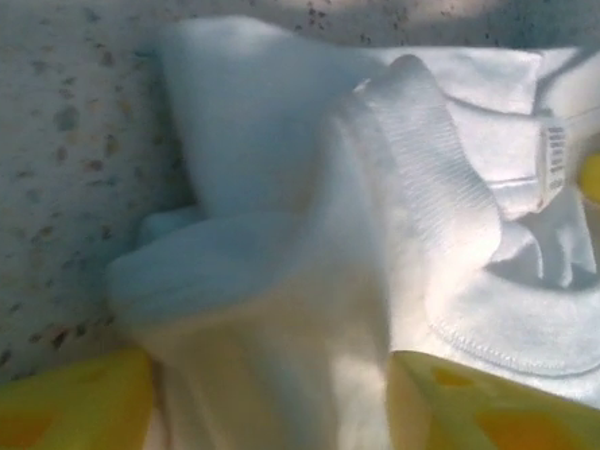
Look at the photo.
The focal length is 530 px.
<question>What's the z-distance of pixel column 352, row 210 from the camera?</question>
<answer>107 millimetres</answer>
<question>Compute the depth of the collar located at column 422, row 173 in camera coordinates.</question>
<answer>123 millimetres</answer>
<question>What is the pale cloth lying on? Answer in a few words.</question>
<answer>A speckled stone-like surface</answer>
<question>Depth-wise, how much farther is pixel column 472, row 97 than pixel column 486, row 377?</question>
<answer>97 millimetres</answer>
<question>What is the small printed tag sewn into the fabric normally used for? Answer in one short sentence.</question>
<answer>It normally gives information such as the size, brand or care instructions.</answer>
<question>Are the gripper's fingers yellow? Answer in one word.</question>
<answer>Yes</answer>
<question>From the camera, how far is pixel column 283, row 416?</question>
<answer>99 millimetres</answer>
